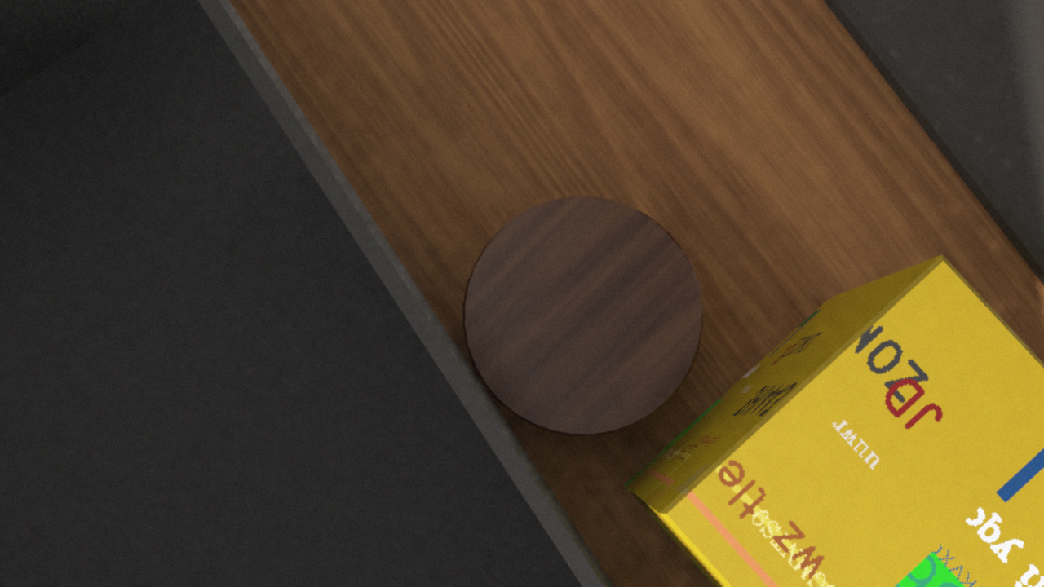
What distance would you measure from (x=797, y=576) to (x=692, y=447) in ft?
0.17

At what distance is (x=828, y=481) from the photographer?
236mm

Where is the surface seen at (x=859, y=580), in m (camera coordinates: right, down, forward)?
(0.055, 0.047, 0.234)

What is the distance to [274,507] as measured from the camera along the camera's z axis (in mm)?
325

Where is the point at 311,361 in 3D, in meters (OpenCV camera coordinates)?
(-0.048, 0.015, 0.327)

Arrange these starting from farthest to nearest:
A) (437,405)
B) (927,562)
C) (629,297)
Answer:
(437,405) → (629,297) → (927,562)

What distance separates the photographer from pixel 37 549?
1.064 feet

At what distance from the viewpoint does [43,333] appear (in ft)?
1.08

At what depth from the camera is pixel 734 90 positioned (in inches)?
13.19

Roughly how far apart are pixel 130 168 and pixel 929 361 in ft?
0.61

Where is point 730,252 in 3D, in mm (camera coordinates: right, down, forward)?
(48, -9, 332)

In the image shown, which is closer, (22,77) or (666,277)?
(666,277)

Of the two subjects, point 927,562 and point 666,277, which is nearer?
point 927,562

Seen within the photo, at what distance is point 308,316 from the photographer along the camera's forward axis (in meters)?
0.33

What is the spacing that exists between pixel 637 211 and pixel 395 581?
0.327 feet

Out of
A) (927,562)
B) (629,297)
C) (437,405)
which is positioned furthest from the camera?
(437,405)

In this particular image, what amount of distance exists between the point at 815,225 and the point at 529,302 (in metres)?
0.08

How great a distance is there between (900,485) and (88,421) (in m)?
0.18

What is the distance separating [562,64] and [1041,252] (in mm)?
116

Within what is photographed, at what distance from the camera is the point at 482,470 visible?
1.067ft

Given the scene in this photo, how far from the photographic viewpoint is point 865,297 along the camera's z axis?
10.72 inches

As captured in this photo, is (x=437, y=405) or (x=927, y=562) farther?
(x=437, y=405)

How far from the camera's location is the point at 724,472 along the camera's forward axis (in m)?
0.24
